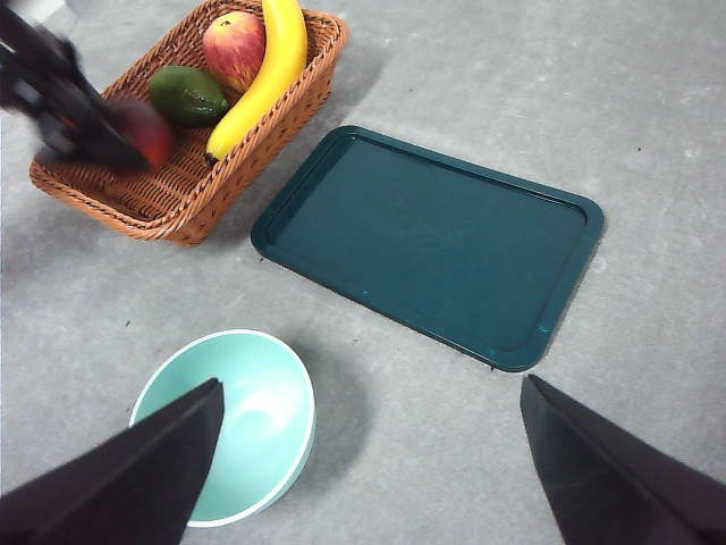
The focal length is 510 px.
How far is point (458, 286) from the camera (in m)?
0.397
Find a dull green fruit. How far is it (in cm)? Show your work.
Position in the image: (186, 97)
Edges: (166, 118), (210, 73)
Apparent span = √((210 − 166)² + (118 − 73)²) = 63 px
Actual span ≈ 6.2 cm
Depth = focal length × actual span / apparent span = 510 × 6.2 / 63 = 50.2 cm
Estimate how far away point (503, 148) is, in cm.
46.7
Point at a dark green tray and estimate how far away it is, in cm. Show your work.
Position in the image: (430, 243)
Edges: (299, 168), (571, 298)
Apparent span = √((571 − 299)² + (298 − 168)²) = 301 px
Actual span ≈ 26.9 cm
Depth = focal length × actual span / apparent span = 510 × 26.9 / 301 = 45.6 cm
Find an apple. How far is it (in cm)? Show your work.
Position in the image: (233, 48)
Edges: (202, 37), (262, 60)
Apparent span = √((262 − 202)² + (60 − 37)²) = 64 px
Actual span ≈ 6.4 cm
Depth = focal length × actual span / apparent span = 510 × 6.4 / 64 = 51.0 cm
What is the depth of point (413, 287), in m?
0.403
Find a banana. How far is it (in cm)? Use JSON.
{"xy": [259, 80], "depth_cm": 48.4}
